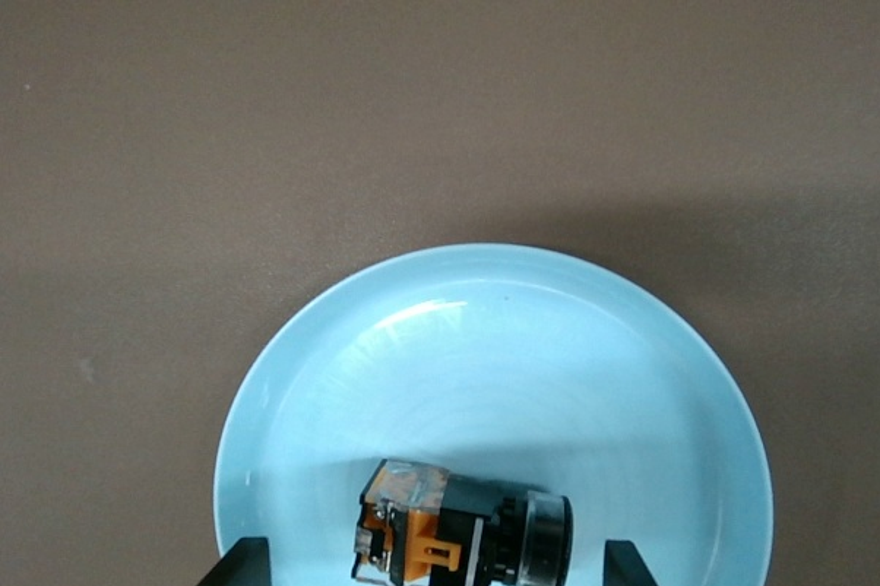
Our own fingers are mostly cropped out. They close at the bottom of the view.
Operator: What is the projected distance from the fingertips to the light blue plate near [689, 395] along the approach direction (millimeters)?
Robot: 23 millimeters
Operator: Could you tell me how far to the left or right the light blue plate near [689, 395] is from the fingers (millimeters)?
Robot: Right: 80 millimeters
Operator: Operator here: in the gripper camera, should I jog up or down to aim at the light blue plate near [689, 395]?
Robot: Up
